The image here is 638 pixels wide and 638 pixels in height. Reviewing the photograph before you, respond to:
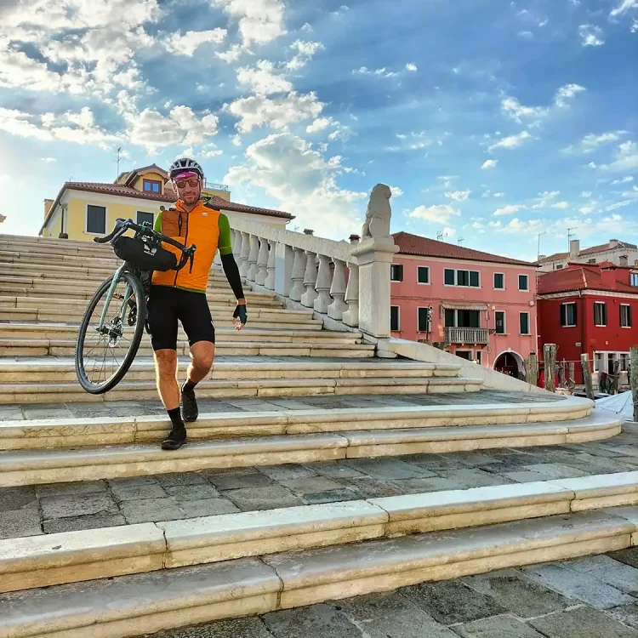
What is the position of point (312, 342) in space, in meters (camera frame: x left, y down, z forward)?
(0.08, 0.29, 6.82)

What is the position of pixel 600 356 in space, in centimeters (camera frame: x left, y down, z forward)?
(-1884, 254, 3681)

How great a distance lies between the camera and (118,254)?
3182 millimetres

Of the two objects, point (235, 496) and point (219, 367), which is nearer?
point (235, 496)

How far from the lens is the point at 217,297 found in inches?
329

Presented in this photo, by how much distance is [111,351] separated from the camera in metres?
4.27

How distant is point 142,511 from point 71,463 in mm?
675

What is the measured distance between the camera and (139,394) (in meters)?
4.39

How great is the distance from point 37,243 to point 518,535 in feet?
33.5

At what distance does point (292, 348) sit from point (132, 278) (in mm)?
3192

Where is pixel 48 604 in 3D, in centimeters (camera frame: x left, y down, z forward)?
(91, 96, 184)

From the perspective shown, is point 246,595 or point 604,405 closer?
point 246,595

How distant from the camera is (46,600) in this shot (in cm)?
188

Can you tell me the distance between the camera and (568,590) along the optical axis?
89.7 inches

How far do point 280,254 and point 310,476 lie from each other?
6.45m

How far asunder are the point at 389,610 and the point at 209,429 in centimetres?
176

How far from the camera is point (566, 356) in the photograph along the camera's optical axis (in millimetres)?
37719

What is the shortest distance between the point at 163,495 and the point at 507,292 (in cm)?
3737

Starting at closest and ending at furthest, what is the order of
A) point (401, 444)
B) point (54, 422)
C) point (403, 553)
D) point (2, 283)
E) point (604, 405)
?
point (403, 553), point (54, 422), point (401, 444), point (2, 283), point (604, 405)

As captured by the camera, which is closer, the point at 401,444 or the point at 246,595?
the point at 246,595

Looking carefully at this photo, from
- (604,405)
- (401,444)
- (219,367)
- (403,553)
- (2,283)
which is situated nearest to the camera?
(403,553)

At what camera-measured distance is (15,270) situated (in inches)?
318

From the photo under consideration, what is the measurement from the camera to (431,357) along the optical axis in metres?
6.63
